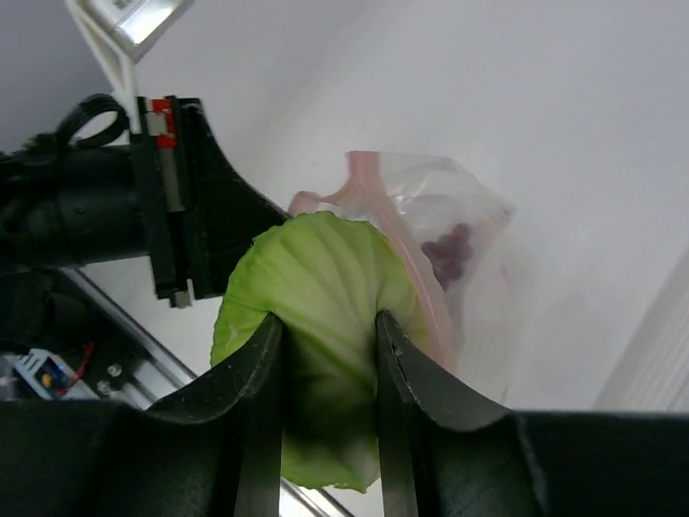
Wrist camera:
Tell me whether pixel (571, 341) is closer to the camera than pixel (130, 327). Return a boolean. True
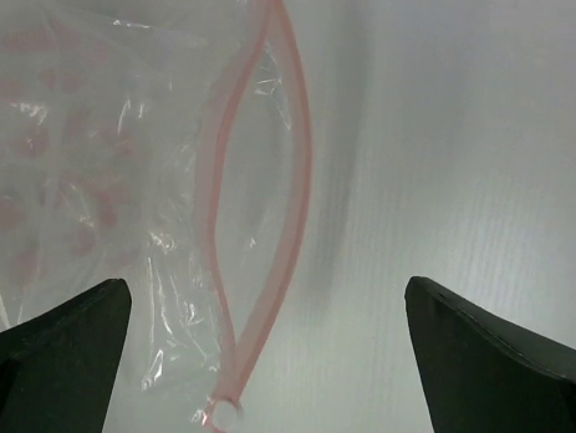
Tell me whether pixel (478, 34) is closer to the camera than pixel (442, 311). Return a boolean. False
